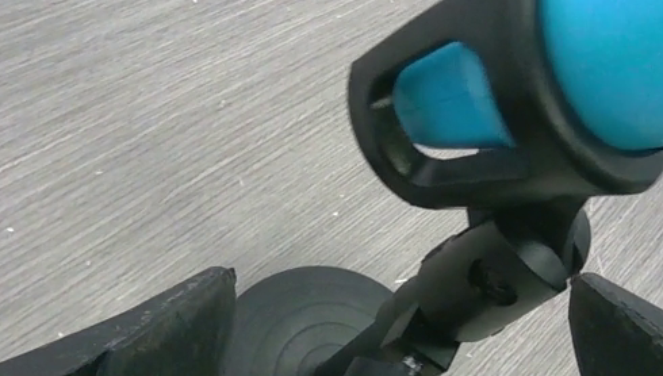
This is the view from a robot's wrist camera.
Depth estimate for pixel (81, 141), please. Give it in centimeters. 30.1
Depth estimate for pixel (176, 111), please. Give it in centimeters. 32.0
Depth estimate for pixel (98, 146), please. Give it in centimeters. 30.1
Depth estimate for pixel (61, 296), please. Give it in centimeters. 26.6
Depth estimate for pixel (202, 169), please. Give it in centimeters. 30.8
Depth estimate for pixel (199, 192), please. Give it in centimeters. 30.2
